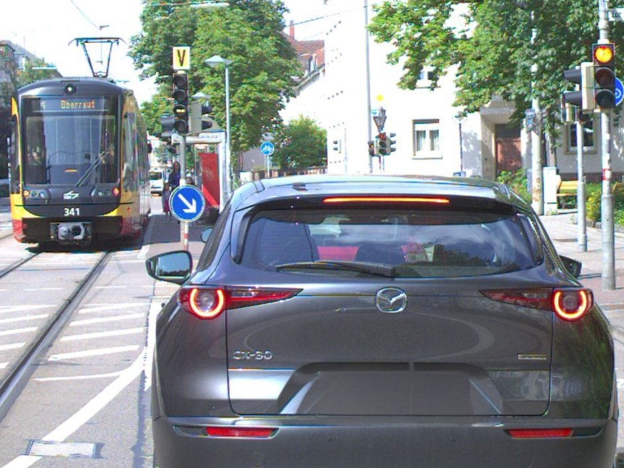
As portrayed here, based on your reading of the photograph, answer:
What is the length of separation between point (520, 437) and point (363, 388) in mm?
606

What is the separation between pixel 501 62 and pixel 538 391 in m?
68.4

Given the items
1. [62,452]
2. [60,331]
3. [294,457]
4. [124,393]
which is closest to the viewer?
[294,457]

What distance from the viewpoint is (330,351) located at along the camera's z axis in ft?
26.7

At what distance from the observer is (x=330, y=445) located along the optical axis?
8103 millimetres

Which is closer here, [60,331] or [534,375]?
[534,375]

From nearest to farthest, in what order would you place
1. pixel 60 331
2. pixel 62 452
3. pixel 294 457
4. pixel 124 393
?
pixel 294 457 < pixel 62 452 < pixel 124 393 < pixel 60 331

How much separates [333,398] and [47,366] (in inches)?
395

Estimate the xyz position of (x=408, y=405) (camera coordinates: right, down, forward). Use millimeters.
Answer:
(353, 622, 8256)

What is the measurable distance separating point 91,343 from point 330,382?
11.9 meters

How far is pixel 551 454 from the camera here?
26.4ft

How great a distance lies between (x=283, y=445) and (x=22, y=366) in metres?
9.94

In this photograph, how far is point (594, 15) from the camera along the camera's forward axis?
4689 centimetres

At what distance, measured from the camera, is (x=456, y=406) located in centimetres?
819

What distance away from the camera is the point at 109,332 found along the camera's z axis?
71.0 feet

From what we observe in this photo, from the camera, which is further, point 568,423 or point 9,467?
point 9,467

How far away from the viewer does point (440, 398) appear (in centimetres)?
820

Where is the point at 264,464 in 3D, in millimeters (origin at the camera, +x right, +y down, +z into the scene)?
(-170, 821, 8097)

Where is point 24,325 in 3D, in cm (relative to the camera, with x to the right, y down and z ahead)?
(-291, 92, 2294)

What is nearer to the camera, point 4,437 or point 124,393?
point 4,437

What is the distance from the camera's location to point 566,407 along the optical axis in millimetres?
8163

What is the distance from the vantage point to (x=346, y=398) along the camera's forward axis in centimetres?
818

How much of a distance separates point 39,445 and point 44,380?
13.1 feet
